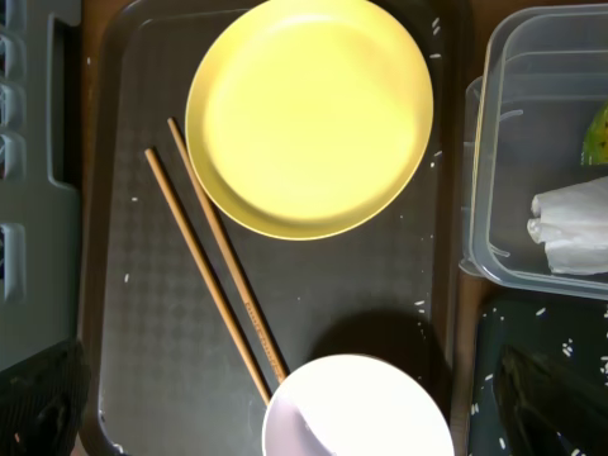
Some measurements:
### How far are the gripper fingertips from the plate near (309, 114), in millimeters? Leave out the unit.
254

